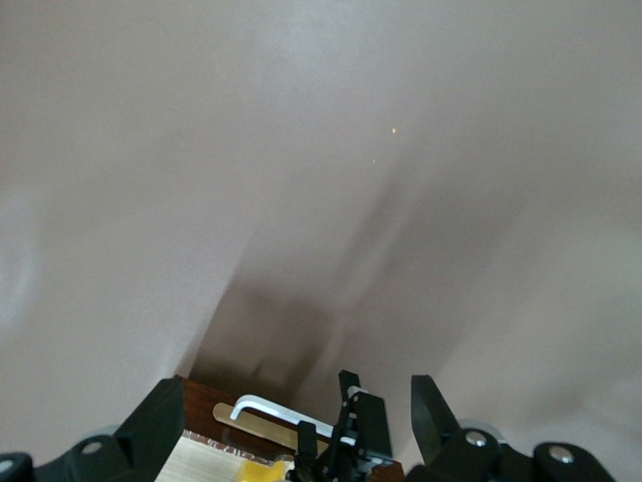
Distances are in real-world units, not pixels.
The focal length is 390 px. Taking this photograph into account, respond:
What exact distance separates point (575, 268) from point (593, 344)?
136 mm

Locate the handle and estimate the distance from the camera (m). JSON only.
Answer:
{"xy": [266, 408], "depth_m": 0.445}

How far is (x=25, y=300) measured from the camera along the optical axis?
0.556 m

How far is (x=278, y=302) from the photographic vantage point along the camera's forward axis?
570 mm

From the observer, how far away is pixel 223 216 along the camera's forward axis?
0.530 metres

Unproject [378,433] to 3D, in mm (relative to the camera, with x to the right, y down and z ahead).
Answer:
(48, 166, 337)

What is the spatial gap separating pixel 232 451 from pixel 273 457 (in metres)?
0.046

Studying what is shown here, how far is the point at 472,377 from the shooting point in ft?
1.992

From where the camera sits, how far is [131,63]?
469 millimetres

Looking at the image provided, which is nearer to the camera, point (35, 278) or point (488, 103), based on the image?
point (488, 103)

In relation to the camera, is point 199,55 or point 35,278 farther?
point 35,278

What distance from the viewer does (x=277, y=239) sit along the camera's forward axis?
0.540m

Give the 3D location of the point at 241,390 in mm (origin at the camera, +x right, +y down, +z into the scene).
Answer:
(-131, 235, 616)

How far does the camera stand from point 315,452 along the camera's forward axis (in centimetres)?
41.8

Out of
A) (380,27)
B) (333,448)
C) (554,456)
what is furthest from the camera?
(380,27)

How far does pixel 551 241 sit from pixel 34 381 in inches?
31.41

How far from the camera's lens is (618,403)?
0.620 m

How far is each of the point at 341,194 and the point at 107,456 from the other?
444mm

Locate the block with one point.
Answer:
(251, 472)
